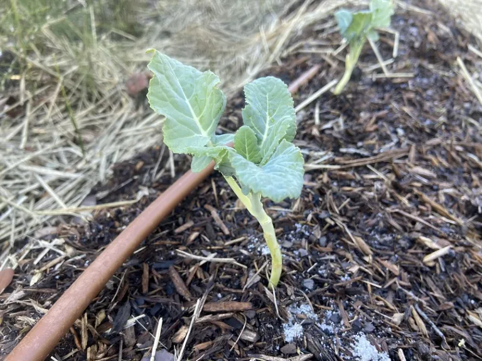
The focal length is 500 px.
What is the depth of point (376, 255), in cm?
32.2
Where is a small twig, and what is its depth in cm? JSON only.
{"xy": [209, 259], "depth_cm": 31.3}
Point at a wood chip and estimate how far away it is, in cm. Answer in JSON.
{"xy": [227, 306], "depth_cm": 28.8}
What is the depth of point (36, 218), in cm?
36.6
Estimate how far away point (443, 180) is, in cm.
37.5
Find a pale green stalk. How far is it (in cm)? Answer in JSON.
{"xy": [266, 227], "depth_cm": 26.3}
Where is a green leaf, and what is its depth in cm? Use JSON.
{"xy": [184, 101], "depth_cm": 25.6}
